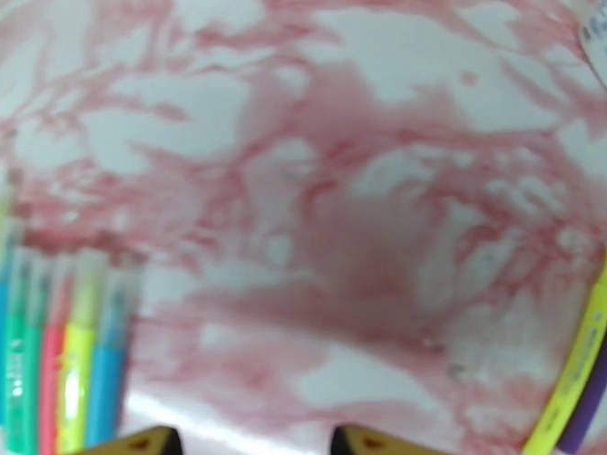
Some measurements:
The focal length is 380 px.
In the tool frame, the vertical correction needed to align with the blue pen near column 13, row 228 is 2.2 cm up.
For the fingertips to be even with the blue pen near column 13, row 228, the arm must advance 10.3 cm.
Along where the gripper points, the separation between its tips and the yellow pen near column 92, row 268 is 9.1 cm.
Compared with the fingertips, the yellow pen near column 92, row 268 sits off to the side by 8.3 cm to the left.
